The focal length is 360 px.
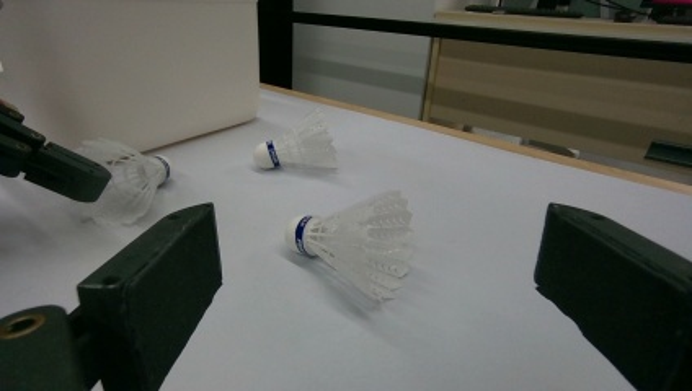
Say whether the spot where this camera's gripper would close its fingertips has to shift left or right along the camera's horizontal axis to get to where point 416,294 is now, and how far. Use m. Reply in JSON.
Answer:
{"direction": "right", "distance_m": 0.034}

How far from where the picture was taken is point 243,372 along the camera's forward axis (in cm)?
16.3

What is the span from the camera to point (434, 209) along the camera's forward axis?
0.299 meters

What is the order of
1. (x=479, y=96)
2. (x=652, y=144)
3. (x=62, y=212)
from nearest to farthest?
(x=62, y=212) < (x=652, y=144) < (x=479, y=96)

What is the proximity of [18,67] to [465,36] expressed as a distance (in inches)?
39.66

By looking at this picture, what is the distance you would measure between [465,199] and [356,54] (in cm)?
144.7

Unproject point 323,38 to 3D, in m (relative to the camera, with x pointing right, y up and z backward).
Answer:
(-0.101, 0.741, -1.669)

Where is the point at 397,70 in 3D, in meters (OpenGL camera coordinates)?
(0.227, 0.542, -1.543)

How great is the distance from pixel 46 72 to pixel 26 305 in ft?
0.646

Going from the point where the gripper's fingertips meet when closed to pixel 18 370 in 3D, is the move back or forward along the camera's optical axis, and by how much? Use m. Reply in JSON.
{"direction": "back", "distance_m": 0.065}

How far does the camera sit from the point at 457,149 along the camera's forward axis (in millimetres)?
426

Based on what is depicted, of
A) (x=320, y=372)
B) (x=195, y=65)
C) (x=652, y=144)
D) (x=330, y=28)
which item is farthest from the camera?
(x=330, y=28)

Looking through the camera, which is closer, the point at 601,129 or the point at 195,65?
the point at 195,65

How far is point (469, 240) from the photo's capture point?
0.860ft

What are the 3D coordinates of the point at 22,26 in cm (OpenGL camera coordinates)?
(-24.0, 12.5, -26.3)

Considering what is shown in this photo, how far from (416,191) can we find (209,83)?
0.260m

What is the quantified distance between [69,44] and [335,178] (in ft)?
0.801

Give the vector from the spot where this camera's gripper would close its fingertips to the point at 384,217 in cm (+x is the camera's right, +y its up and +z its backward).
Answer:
(1.3, -0.6, -9.1)

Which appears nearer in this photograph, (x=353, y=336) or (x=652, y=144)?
(x=353, y=336)

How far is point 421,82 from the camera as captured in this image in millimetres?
1507

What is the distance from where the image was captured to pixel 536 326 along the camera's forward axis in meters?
0.193

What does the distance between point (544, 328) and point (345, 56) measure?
1625 mm

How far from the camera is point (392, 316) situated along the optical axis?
0.641 ft

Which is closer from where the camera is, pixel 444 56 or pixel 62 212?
pixel 62 212

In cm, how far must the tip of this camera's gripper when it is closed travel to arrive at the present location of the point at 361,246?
7.6

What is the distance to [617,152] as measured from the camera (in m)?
1.212

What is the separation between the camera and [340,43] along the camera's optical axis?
163.5 cm
